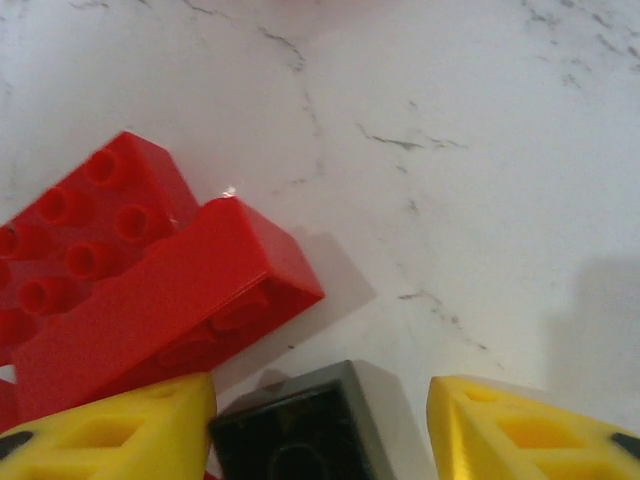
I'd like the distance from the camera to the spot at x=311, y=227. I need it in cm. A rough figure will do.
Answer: It's about 11 cm away.
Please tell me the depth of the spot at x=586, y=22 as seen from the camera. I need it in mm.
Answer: Estimated at 94 mm.
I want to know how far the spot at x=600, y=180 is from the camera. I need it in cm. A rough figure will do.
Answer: Estimated at 9 cm.
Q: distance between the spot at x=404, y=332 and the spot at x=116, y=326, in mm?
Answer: roughly 67 mm
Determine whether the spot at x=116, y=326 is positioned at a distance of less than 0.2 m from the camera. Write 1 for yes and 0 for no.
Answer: 1
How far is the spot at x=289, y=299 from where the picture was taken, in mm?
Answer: 88 mm, roughly.
